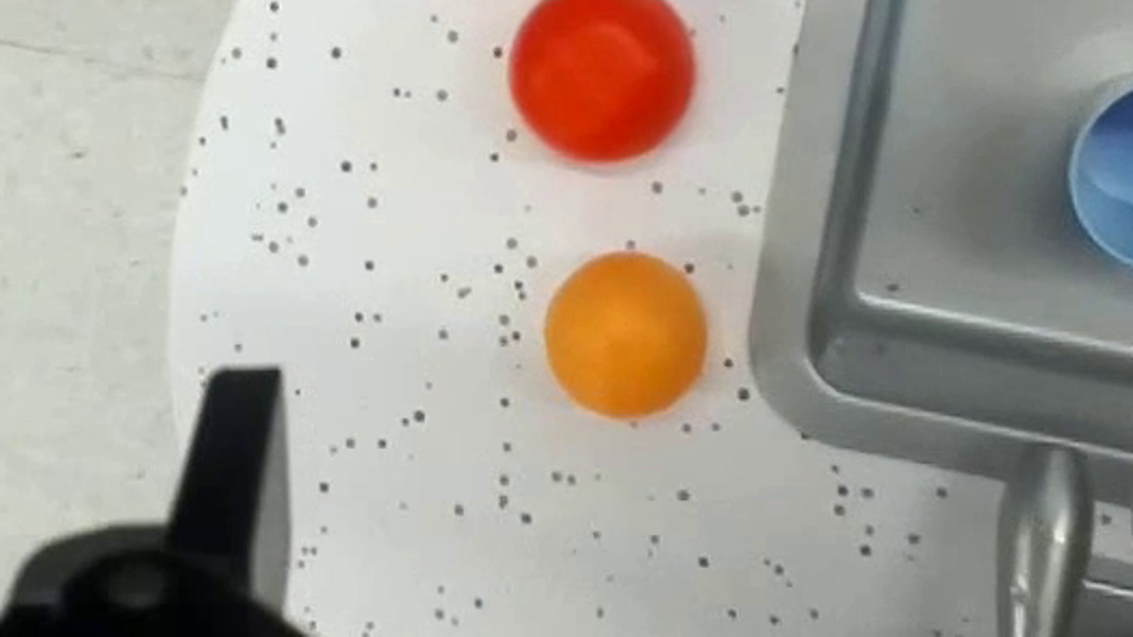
Tell me the distance between the sink at (837, 113) and the red ball at (603, 70). Answer in m. Roughly is fine. Leave out the unit.
0.06
What does the orange ball at (624, 334) measure across? Answer in m. Roughly is fine. Leave out the unit.
0.04
What distance is the red ball at (603, 70) from the camera at? Answer in m. Roughly is fine. Leave out the unit.
0.39
What's the camera's distance to the sink? Answer in m. Roughly is fine. Leave out the unit.
0.40
